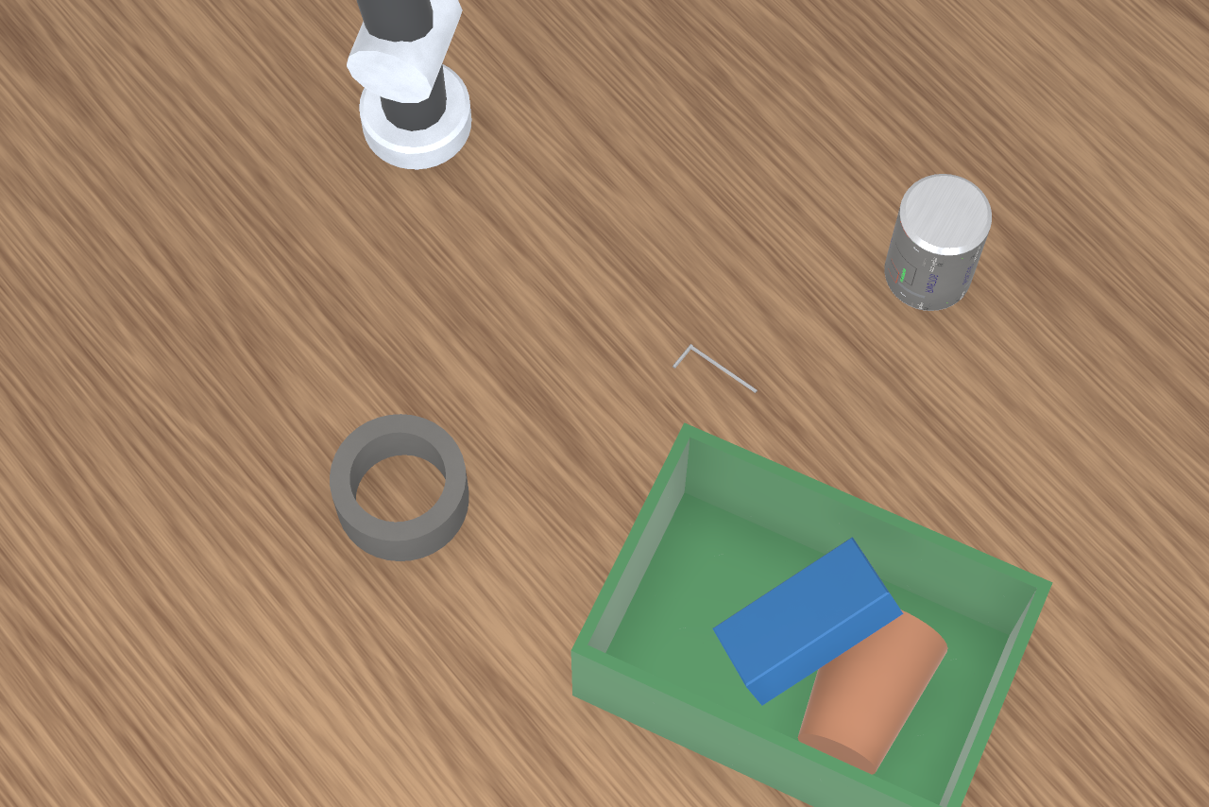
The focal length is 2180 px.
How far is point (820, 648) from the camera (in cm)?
161.2
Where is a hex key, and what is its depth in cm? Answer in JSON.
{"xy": [714, 363], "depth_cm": 181.5}
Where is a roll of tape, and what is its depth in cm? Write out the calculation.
Location: (381, 447)
Opposite edges: (382, 417), (417, 558)
Span in the image = sqrt((417 - 382)^2 + (558 - 417)^2) = 145 px
True span ≈ 11.6 cm
Distance from the camera = focal length * true span / span in the image = 2180 * 11.6 / 145 = 174.4 cm
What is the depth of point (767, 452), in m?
1.786
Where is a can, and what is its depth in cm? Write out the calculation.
Location: (937, 241)
Opposite edges: (894, 228), (979, 256)
Span in the image = sqrt((979 - 894)^2 + (256 - 228)^2) = 89 px
True span ≈ 7.2 cm
Distance from the camera = focal length * true span / span in the image = 2180 * 7.2 / 89 = 176.4 cm
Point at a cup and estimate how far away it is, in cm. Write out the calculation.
Location: (871, 692)
Opposite edges: (827, 753), (909, 614)
Span in the image = sqrt((909 - 827)^2 + (753 - 614)^2) = 161 px
True span ≈ 12.1 cm
Distance from the camera = focal length * true span / span in the image = 2180 * 12.1 / 161 = 163.8 cm
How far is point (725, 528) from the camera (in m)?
1.756
